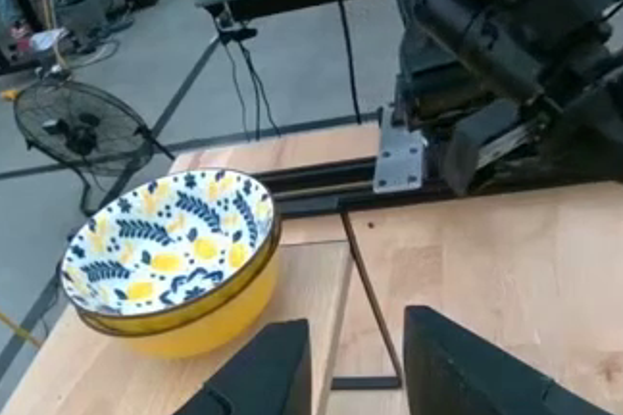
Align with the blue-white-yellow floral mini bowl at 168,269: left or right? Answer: Left.
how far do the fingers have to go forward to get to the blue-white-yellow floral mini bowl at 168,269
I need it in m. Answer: 0.243 metres.
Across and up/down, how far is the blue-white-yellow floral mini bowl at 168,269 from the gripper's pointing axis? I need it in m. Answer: 0.085 metres left / 0.100 metres down.
